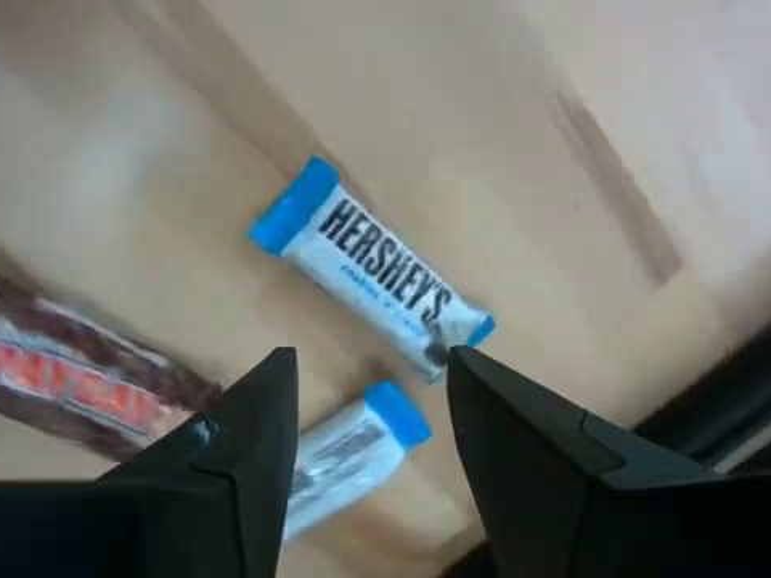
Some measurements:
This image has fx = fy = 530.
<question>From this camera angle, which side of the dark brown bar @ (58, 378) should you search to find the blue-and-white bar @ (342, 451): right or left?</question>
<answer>right</answer>
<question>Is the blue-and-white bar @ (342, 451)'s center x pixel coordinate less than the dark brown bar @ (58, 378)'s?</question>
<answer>no</answer>
